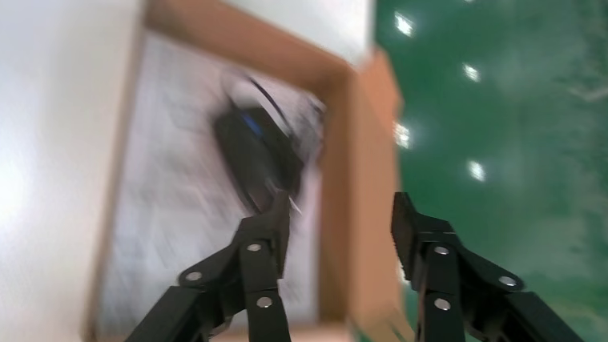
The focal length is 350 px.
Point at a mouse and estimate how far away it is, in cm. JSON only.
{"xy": [263, 162], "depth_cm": 28.9}
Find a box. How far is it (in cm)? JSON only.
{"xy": [360, 283], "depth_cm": 29.4}
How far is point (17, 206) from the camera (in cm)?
21.4
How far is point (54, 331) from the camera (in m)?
0.21
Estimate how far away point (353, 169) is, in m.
0.32
